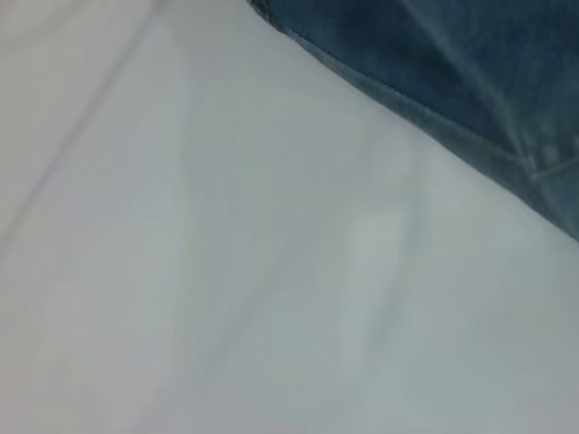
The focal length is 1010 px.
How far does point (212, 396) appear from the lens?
36.3 cm

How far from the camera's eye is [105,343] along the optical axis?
397 millimetres

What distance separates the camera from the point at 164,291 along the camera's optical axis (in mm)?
387

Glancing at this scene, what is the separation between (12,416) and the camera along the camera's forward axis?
1.362 feet

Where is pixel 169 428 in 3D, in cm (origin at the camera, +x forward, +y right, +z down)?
(37.1, -4.3, 7.6)

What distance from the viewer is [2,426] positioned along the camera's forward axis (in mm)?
416

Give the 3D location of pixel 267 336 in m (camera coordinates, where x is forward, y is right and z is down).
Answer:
(0.355, -0.008, 0.042)

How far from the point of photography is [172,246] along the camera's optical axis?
0.390 m

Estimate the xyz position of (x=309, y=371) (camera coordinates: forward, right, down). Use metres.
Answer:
(0.340, 0.007, 0.052)

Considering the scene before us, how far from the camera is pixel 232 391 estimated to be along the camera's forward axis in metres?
0.359

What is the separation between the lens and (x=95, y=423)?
0.391 metres

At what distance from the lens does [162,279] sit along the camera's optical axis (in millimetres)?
389
